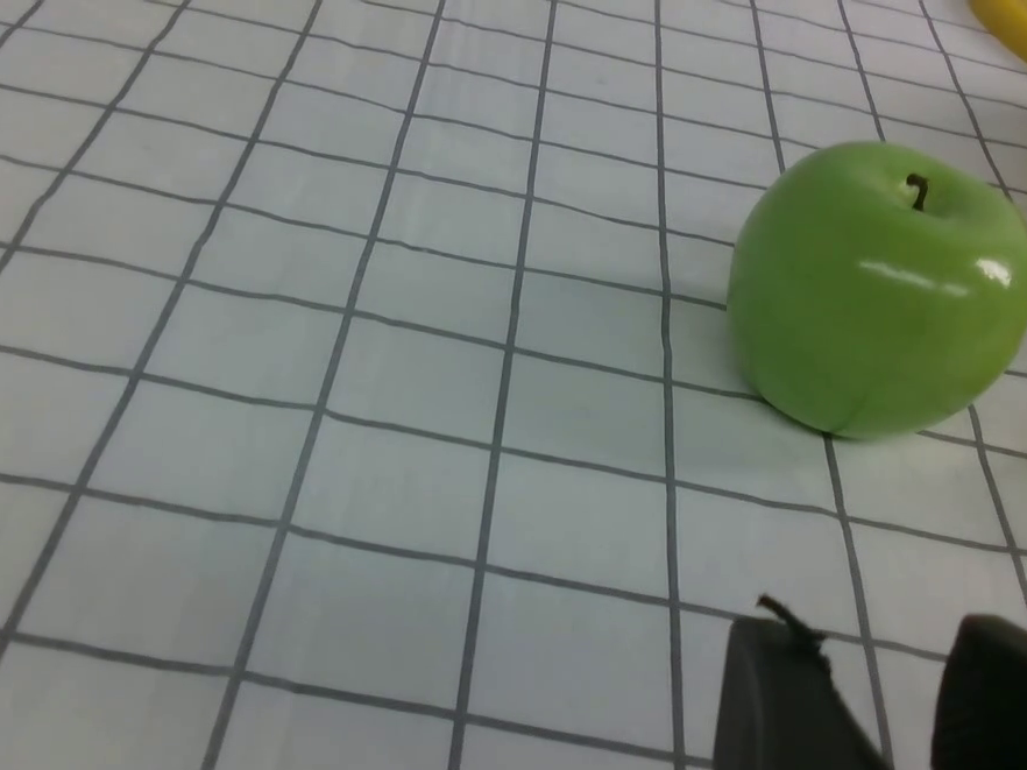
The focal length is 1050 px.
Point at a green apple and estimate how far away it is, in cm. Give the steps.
Position in the image: (882, 272)
Edges: (740, 232), (1012, 357)
Size in the image = √((1012 − 740)² + (357 − 232)²) = 299 px
Physical size ≈ 7.6 cm
Distance from the camera = focal length × physical size ÷ size in the image = 1050 × 7.6 ÷ 299 = 26.7 cm
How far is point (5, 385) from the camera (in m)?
0.26
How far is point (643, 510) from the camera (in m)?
0.27
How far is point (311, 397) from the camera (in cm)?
27.6
